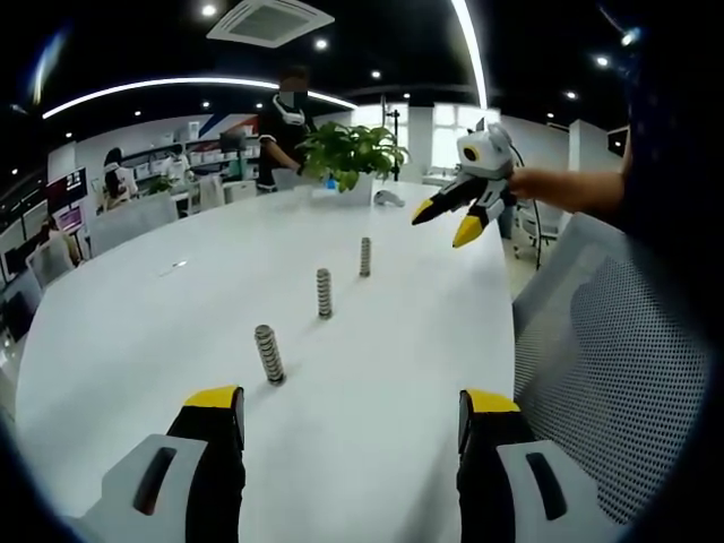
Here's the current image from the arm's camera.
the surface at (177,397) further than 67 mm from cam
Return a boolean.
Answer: true
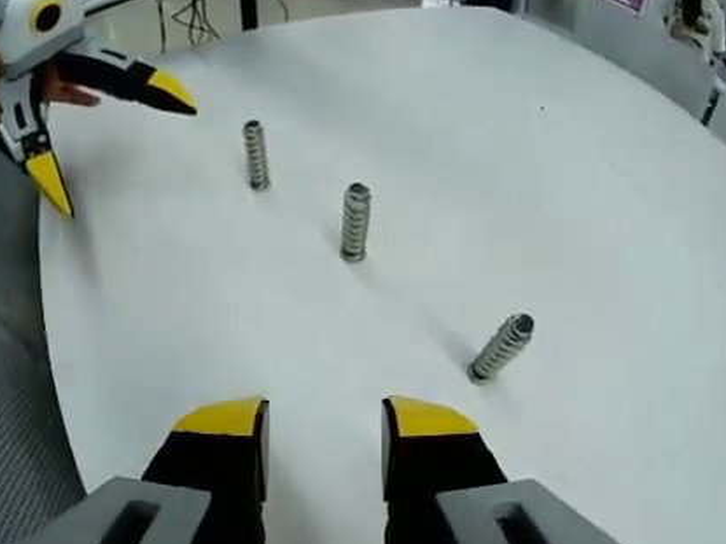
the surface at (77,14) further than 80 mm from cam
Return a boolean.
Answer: true
